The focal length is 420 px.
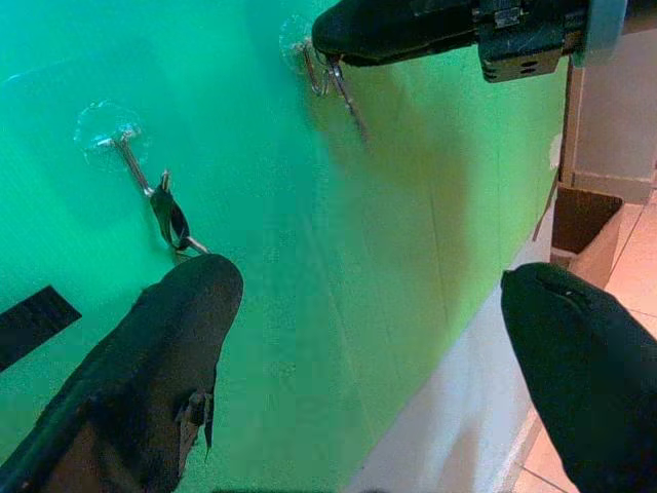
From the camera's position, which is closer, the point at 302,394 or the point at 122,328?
the point at 122,328

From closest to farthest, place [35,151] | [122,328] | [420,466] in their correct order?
[122,328] < [35,151] < [420,466]

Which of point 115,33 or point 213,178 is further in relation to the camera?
point 213,178

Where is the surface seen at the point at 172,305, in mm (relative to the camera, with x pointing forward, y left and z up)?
(74, 28, -11)

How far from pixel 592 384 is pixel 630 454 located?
0.42 inches

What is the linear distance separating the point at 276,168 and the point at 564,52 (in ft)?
0.423

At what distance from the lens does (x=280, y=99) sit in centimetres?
19.6

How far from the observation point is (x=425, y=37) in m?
0.164

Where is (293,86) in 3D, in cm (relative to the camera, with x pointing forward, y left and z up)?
(19.9, 1.9, 7.6)

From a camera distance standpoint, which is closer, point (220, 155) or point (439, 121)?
point (220, 155)

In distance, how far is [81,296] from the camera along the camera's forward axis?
14.4 cm

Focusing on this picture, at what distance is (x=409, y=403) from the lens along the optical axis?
387 mm

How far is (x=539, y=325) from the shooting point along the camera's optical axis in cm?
8.3

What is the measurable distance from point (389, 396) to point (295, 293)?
0.172 meters

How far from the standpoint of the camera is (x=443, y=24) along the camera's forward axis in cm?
15.8

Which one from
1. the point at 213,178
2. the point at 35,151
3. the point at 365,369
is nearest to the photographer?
the point at 35,151

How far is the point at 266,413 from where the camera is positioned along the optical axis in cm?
23.8

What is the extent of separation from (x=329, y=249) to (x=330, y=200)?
0.096ft

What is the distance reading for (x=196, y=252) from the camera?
0.568ft

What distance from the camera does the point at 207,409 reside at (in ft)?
0.256

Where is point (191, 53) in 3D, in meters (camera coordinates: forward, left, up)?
(0.158, 0.053, 0.072)

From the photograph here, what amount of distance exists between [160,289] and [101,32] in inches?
4.01
